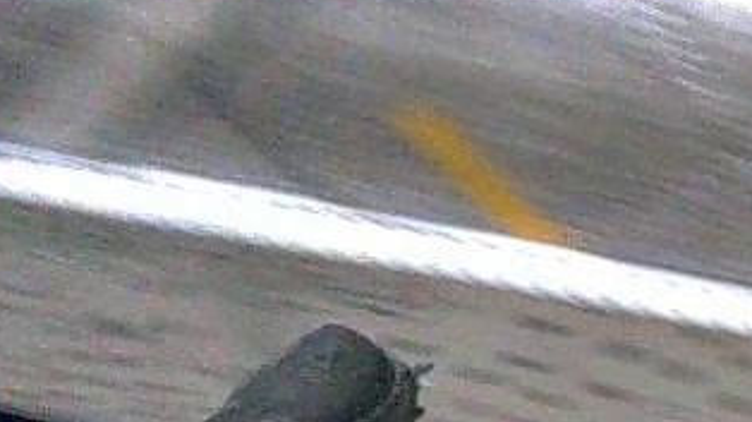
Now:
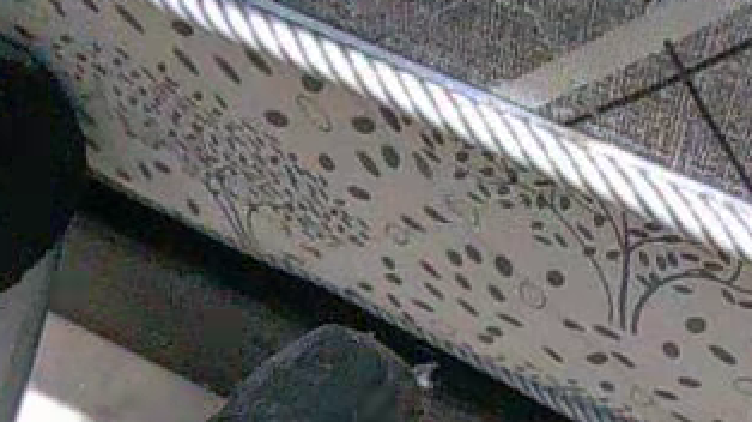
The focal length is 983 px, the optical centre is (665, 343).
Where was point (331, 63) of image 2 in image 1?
out of view
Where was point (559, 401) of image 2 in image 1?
out of view
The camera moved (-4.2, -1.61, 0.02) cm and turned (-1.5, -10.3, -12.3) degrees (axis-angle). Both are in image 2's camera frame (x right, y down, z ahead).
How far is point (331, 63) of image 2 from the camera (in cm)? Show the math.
Match in image 1: out of view, so can't triangulate
Estimated depth ≈ 21.1 cm
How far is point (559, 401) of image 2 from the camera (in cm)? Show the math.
Match in image 1: out of view, so can't triangulate
Estimated depth ≈ 32.4 cm
